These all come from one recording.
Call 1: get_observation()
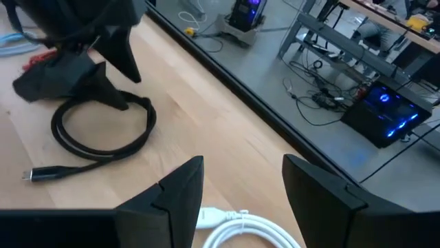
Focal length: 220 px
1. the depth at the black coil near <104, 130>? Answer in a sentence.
It's roughly 10.8 inches from the lens.
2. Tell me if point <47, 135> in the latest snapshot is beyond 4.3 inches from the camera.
Yes.
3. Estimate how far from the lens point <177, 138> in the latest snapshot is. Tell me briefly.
Close to 12.0 inches.
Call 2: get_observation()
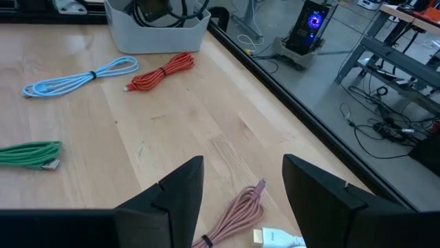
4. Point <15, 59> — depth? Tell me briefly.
About 13.8 inches.
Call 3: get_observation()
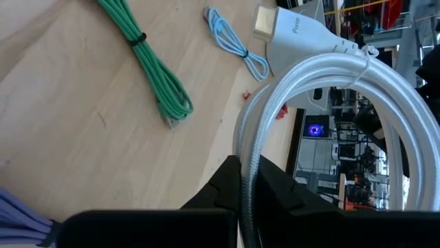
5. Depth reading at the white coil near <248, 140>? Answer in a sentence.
The depth is 3.5 inches.
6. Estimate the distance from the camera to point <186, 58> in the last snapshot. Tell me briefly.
Depth: 8.9 inches.
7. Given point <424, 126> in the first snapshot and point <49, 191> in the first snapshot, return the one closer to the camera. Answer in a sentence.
Point <49, 191> in the first snapshot is in front.
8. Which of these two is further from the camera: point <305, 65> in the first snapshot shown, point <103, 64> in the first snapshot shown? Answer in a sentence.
I think point <305, 65> in the first snapshot shown.
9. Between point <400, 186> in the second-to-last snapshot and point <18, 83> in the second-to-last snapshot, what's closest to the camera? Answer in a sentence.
That would be point <18, 83> in the second-to-last snapshot.
